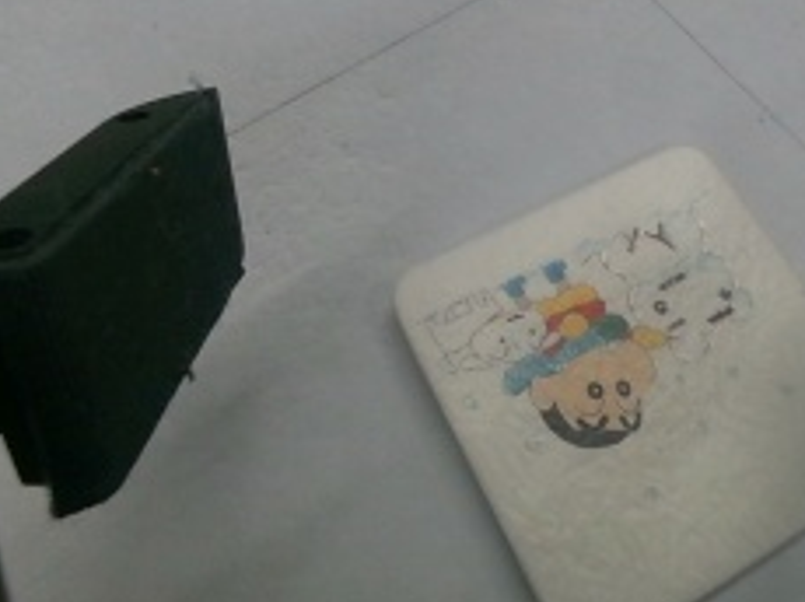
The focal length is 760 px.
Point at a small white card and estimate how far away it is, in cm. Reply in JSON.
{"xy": [673, 421], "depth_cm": 10.9}
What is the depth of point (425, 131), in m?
0.134
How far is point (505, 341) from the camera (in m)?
0.113
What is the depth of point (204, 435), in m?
0.110
